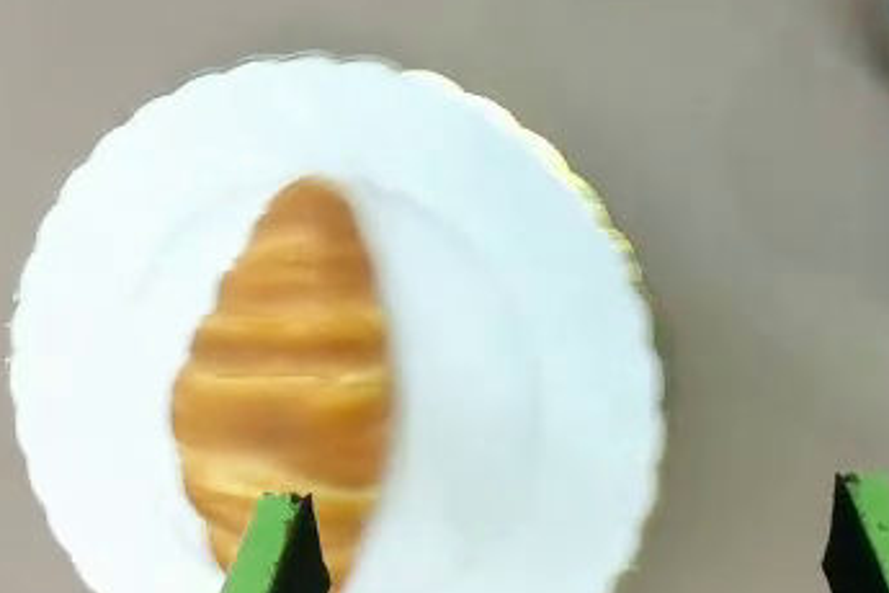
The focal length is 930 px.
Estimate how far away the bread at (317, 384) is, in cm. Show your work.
True span: about 6.2 cm
Edges: (192, 354), (390, 402)
Span in pixels = sqrt((390 - 192)^2 + (402 - 354)^2) = 204 px
Distance from the camera = focal length * true span / span in pixels = 930 * 6.2 / 204 = 28.3 cm
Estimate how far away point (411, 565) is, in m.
0.289
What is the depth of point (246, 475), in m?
0.259
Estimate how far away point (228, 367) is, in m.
0.263
